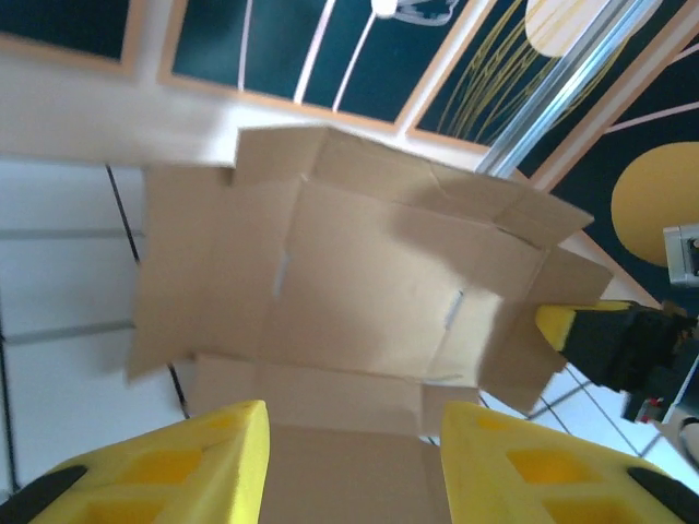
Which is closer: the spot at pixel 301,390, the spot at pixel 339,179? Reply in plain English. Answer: It looks like the spot at pixel 339,179 is nearer.
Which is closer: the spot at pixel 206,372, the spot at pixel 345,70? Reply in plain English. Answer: It looks like the spot at pixel 206,372 is nearer.
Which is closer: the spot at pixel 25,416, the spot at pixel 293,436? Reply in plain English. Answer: It looks like the spot at pixel 25,416 is nearer.
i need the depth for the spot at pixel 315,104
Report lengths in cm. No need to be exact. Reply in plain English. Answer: 51 cm, roughly.
